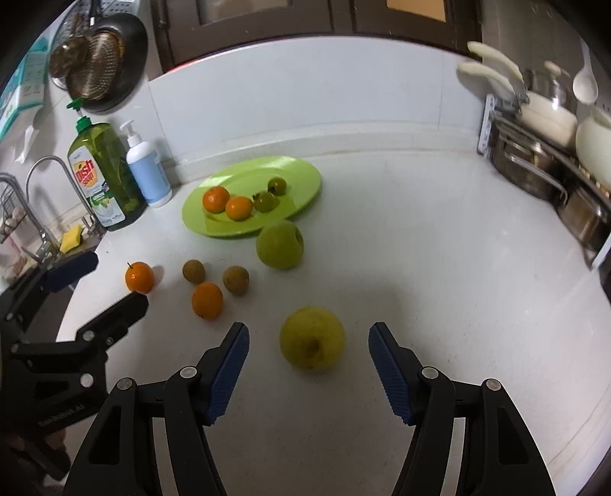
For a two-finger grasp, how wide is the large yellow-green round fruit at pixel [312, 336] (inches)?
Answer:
1.8 in.
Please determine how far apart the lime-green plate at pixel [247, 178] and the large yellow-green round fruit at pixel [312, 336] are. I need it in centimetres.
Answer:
33.3 cm.
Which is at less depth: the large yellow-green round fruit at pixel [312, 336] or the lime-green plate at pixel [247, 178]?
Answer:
The large yellow-green round fruit.
